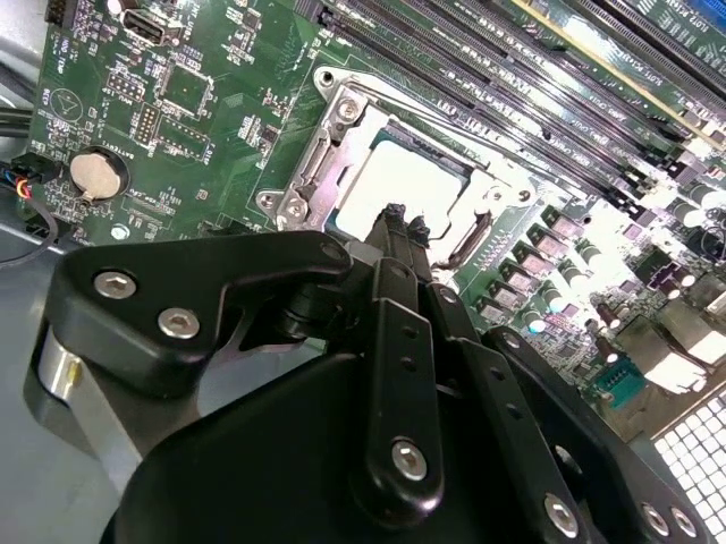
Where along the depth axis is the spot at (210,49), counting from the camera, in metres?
The depth is 0.164 m.
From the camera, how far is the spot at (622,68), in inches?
The depth is 6.4 in.
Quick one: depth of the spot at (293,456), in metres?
Maybe 0.063 m.
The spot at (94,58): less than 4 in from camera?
no
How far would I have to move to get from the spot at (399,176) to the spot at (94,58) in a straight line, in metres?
Somewhere around 0.123 m.
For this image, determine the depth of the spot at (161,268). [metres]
Somewhere near 0.079 m.
